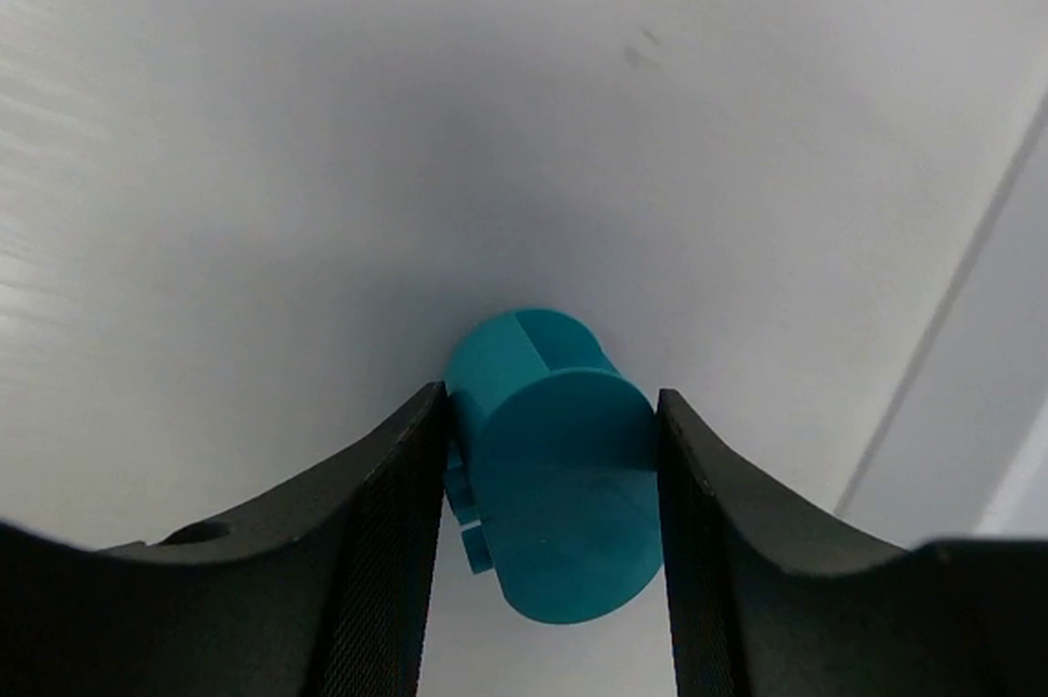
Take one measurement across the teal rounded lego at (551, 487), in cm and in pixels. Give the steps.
Real span: about 6.4 cm
Opposite edges: (544, 310), (558, 625)
Span in pixels = sqrt((558 - 544)^2 + (625 - 310)^2) = 315 px
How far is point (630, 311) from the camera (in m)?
0.172
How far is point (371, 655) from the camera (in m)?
0.089
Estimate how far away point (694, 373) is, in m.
0.188
